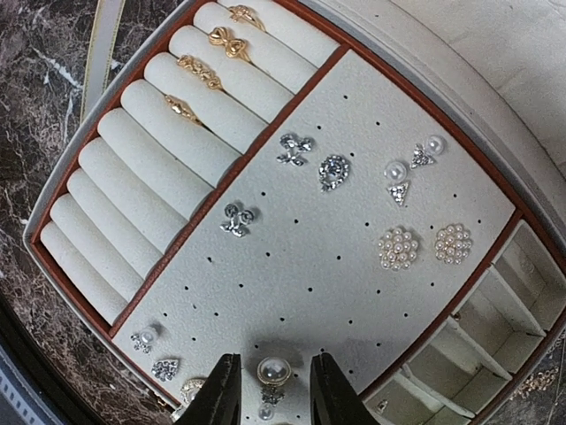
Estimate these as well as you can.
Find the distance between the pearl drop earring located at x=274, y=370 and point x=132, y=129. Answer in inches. 4.1in.
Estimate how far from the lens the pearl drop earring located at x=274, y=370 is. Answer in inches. 3.9in.
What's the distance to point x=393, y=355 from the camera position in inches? 3.8in.
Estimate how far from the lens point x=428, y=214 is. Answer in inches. 3.7in.
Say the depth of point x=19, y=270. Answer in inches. 7.2in.
